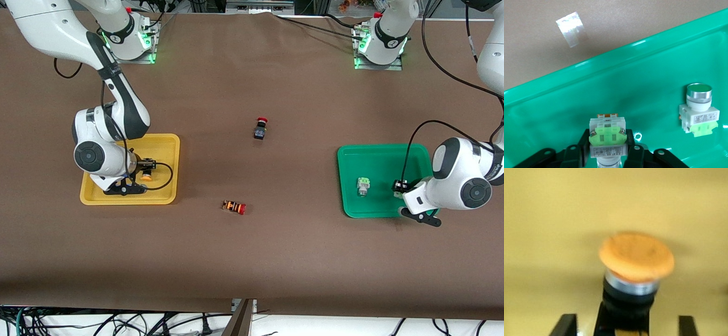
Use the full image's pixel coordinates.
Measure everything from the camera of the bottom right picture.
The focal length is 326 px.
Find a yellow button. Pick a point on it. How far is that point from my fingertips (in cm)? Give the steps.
Where the fingertips would meet: at (629, 333), depth ≈ 16.4 cm
Yellow button: at (631, 265), depth ≈ 16.6 cm
Forward = object depth − fingertip depth = 16.6 − 16.4 = 0.2 cm
Right of the fingertips ≈ 0.1 cm
Down from the fingertips ≈ -3.5 cm
Distance = √(forward² + right² + down²) = √(0.2² + 0.1² + (-3.5)²) = 3.5 cm
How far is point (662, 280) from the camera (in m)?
0.197
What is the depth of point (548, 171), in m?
0.172
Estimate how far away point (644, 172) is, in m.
0.172
